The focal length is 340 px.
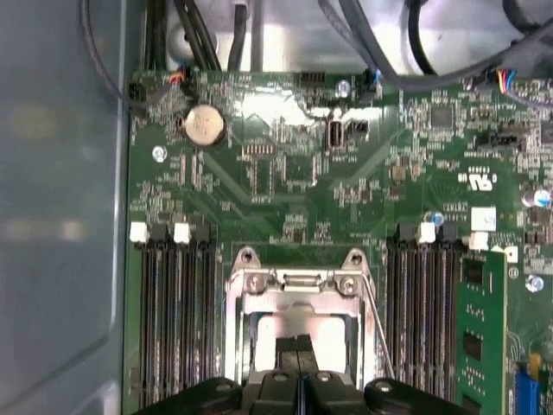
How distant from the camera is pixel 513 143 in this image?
16.7 centimetres

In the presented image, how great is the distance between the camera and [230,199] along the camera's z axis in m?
0.177

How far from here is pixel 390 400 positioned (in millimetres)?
99

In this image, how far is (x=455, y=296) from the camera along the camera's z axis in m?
0.168

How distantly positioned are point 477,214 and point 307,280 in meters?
0.095

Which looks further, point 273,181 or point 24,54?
point 273,181

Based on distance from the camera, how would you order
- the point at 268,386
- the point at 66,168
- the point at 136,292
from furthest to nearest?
1. the point at 136,292
2. the point at 66,168
3. the point at 268,386

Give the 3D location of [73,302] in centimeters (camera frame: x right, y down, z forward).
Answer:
(-8.0, 3.6, 13.6)

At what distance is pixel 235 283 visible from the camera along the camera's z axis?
172 millimetres

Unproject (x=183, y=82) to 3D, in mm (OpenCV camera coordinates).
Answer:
(-43, -61, 162)

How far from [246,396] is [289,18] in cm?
18.9

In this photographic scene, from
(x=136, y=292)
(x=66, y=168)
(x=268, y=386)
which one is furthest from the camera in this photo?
(x=136, y=292)

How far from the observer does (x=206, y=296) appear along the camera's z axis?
17.3cm

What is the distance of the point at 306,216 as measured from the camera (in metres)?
0.176

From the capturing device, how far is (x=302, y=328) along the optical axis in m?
0.166

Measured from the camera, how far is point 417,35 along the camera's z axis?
0.184 metres

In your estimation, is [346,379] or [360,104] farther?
[360,104]

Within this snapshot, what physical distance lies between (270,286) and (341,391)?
7.6cm

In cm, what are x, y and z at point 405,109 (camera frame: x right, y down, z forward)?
(6.8, -5.3, 17.8)

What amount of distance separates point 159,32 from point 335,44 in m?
0.100

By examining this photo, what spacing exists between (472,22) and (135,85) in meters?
0.188

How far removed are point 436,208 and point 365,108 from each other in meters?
0.064
